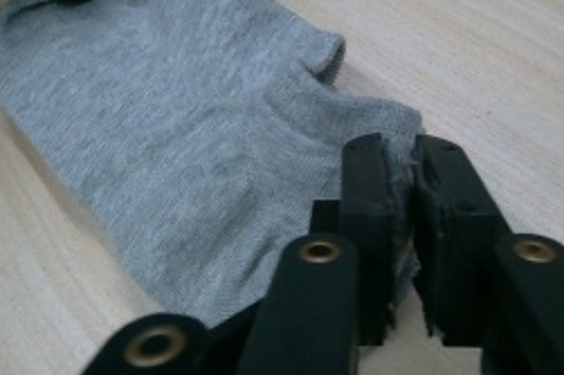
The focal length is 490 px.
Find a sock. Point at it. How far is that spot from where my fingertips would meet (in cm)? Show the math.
Where the fingertips would meet: pixel (395, 171), depth: about 11.2 cm
Sock: pixel (183, 115), depth: about 13.0 cm
Ahead = object depth - fingertip depth = 13.0 - 11.2 = 1.8 cm
Right of the fingertips: about -5.5 cm
Down from the fingertips: about -1.4 cm
Distance = sqrt(ahead^2 + right^2 + down^2) = sqrt(1.8^2 + (-5.5)^2 + (-1.4)^2) = 6.0 cm
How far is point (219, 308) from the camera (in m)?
0.10
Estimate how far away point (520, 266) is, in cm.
6.6
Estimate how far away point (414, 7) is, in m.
0.17
